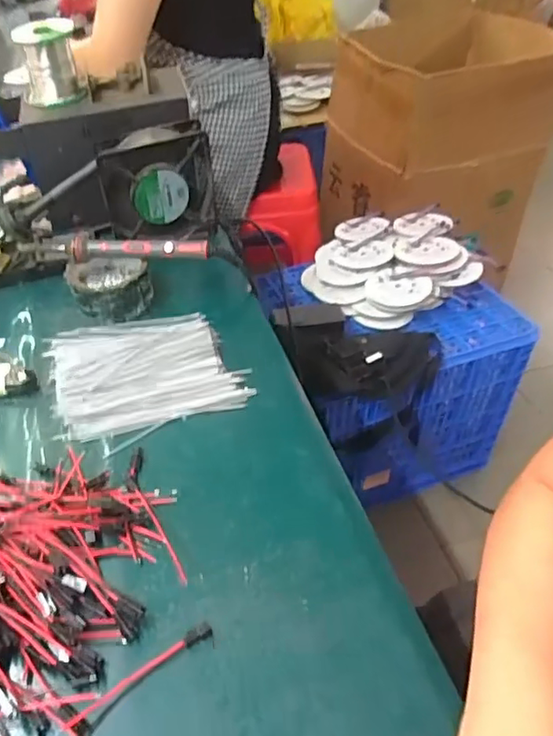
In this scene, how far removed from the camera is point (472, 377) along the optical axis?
111.1 cm

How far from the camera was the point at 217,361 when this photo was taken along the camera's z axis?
51.4 centimetres

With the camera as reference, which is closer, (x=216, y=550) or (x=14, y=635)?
(x=14, y=635)

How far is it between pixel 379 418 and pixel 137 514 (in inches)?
27.41

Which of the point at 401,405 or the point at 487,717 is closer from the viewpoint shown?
the point at 487,717

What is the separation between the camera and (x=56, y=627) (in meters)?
0.328

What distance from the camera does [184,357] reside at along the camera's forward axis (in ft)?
1.687

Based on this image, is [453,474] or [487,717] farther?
[453,474]

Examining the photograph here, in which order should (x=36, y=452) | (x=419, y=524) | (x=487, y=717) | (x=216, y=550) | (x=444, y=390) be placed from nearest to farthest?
1. (x=487, y=717)
2. (x=216, y=550)
3. (x=36, y=452)
4. (x=444, y=390)
5. (x=419, y=524)

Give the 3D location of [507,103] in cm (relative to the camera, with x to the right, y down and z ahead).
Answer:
(49.7, -57.4, 141.2)

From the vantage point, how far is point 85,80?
64.6cm

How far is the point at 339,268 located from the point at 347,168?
0.562 metres

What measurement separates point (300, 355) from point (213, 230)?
13.58 inches

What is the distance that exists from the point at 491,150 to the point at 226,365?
1.176 metres

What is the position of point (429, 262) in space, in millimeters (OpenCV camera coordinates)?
(281, -193, 1162)

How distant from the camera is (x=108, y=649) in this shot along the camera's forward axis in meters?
0.329

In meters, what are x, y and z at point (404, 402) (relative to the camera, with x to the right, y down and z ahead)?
(0.216, 0.067, 1.032)

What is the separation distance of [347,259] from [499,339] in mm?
324

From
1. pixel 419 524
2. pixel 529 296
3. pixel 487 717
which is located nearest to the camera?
pixel 487 717

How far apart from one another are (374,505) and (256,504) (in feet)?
3.132

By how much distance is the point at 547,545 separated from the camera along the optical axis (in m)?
0.346

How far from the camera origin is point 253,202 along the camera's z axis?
133.6cm

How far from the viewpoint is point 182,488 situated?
41.4 cm
